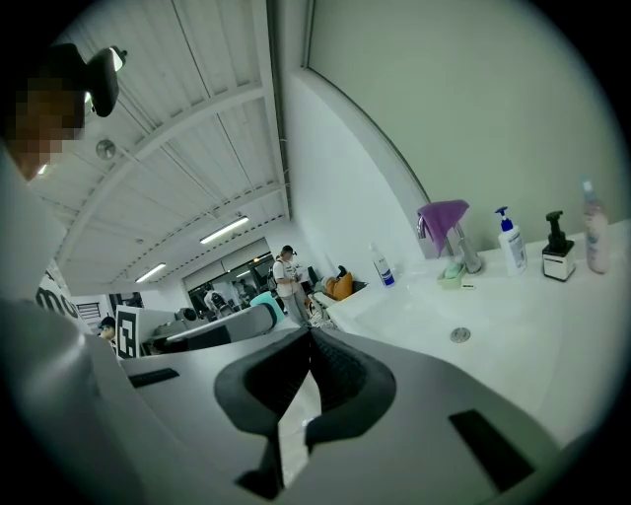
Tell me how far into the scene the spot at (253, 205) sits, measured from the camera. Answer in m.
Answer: roughly 3.10m
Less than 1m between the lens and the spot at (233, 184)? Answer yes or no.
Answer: no
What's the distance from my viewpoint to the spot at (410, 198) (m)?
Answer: roughly 0.63m
